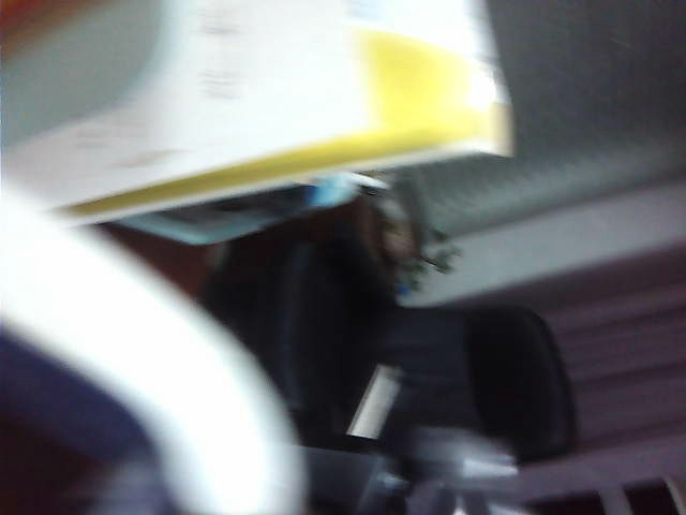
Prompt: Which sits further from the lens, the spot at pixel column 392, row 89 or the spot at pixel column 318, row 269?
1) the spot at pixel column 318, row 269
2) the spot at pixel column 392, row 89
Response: 1)

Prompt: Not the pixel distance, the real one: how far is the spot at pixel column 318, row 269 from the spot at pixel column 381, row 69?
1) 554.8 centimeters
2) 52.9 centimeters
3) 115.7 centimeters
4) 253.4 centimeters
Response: 3)

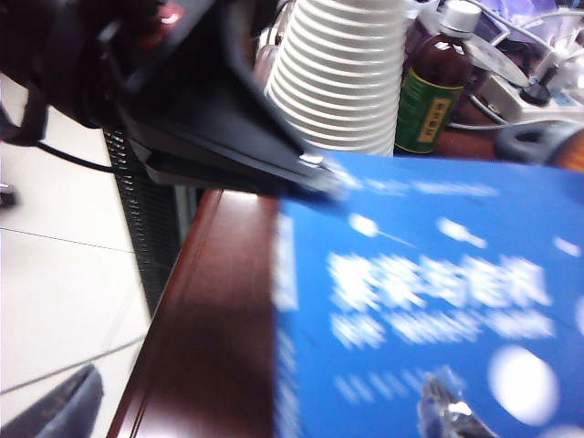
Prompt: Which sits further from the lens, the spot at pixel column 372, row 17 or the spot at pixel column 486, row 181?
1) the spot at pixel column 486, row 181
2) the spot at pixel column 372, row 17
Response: 2)

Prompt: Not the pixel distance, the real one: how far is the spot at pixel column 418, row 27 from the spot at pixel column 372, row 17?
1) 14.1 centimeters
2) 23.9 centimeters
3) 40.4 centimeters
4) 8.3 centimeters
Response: 1)

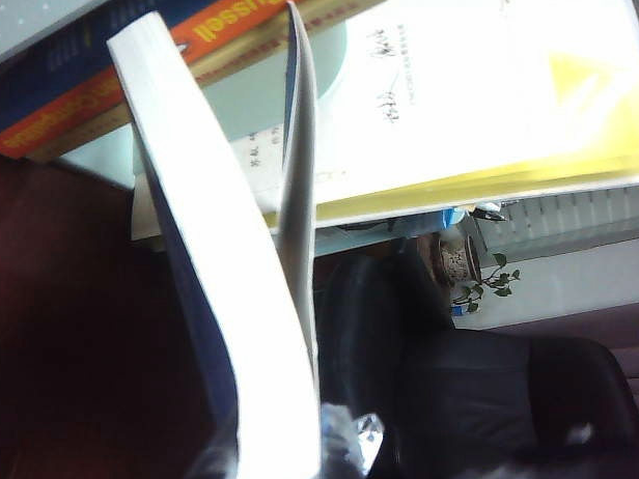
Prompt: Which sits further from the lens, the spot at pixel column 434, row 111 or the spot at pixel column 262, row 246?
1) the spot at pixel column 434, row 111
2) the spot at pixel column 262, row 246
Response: 1)

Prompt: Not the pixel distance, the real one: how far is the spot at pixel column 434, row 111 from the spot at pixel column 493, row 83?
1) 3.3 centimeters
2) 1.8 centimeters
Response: 1)

